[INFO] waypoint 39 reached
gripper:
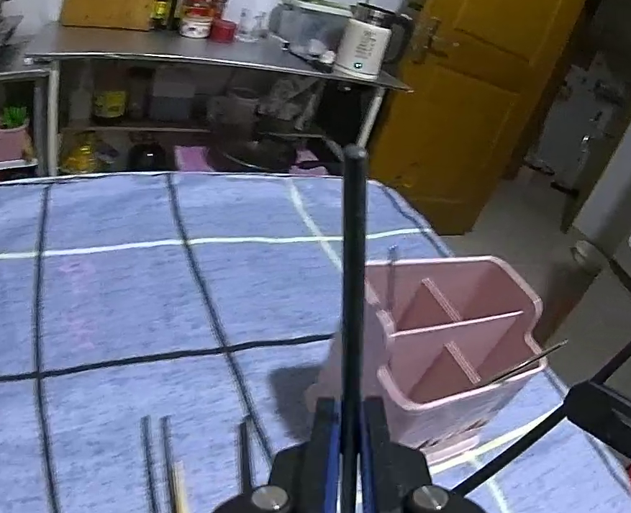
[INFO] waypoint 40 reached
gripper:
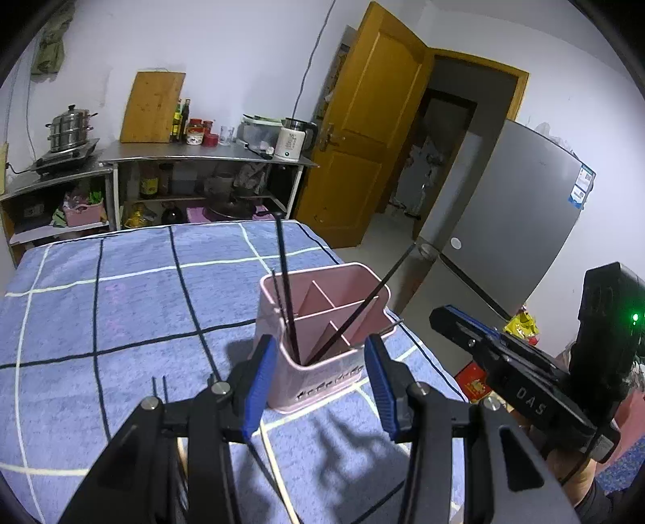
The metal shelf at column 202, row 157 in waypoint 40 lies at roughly 37.5 inches from the camera.
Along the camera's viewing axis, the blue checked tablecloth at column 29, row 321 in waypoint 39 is 12.9 inches out.
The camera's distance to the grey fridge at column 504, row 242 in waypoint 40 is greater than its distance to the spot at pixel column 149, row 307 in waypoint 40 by 20.9 inches.
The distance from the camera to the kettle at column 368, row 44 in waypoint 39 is 48.9 inches.
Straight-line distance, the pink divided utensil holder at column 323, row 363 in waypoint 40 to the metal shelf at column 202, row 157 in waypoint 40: 43.6 inches.
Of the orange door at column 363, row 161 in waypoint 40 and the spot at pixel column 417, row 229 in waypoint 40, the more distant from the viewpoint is the spot at pixel column 417, row 229 in waypoint 40.
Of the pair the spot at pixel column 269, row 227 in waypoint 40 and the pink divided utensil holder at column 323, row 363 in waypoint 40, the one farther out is the spot at pixel column 269, row 227 in waypoint 40.
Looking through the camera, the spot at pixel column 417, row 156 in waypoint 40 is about 128.7 inches away.
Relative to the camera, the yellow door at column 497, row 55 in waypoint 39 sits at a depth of 61.1 inches.
